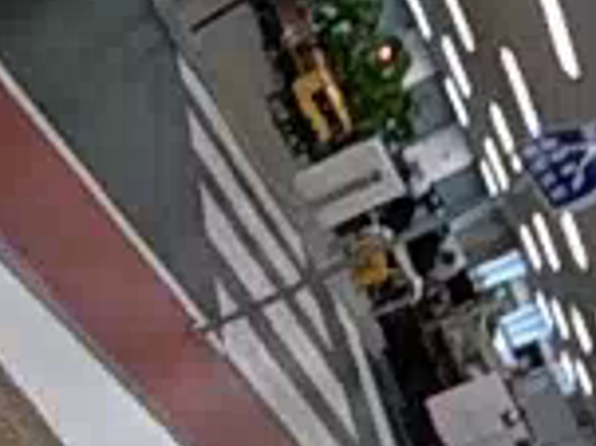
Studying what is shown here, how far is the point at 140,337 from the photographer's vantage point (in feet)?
10.49

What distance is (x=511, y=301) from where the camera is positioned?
9419 millimetres

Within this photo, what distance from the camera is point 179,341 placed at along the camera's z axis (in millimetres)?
3611

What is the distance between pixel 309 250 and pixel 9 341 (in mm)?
7415

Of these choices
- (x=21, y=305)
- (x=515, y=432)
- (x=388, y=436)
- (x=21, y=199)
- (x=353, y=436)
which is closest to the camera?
(x=21, y=305)

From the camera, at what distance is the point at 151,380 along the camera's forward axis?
3.11 metres

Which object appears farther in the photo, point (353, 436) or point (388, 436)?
point (388, 436)

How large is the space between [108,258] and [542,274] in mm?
6892

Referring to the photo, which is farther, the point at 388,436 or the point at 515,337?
the point at 515,337

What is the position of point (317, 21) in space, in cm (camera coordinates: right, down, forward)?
(14.8, -202.9, 904.8)

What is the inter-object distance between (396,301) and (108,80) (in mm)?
5582

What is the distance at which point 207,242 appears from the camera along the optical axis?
15.792 ft

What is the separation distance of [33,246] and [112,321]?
481mm

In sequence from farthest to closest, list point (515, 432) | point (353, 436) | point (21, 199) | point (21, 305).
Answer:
point (515, 432)
point (353, 436)
point (21, 199)
point (21, 305)

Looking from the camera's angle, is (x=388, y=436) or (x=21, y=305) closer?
(x=21, y=305)

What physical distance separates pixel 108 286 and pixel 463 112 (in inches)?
253.70

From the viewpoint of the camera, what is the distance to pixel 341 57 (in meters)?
9.07

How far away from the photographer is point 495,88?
8.99 meters

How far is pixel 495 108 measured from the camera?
29.414 ft

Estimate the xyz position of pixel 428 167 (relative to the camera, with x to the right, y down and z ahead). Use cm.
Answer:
(125.0, -54.1, 912.5)

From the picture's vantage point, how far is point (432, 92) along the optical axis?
9131 millimetres

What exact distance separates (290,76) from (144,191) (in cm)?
505.4

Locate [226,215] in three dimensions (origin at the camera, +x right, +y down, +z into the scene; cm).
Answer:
(-48.0, -5.0, 563.4)
